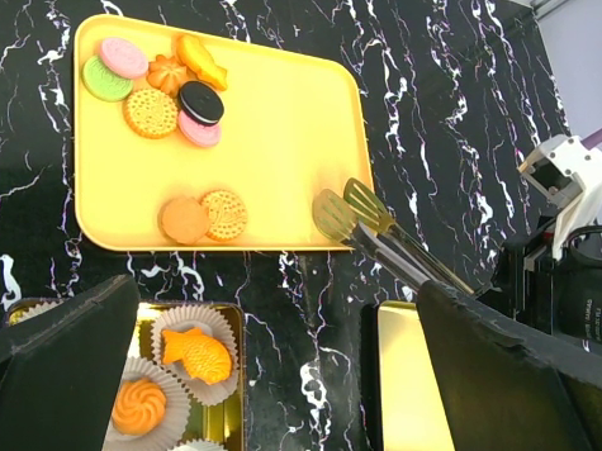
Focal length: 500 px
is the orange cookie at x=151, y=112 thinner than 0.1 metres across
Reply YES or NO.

YES

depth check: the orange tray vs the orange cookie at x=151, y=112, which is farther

the orange tray

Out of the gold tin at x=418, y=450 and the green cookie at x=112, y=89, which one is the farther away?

the gold tin

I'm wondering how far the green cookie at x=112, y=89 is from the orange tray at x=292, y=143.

0.187 metres

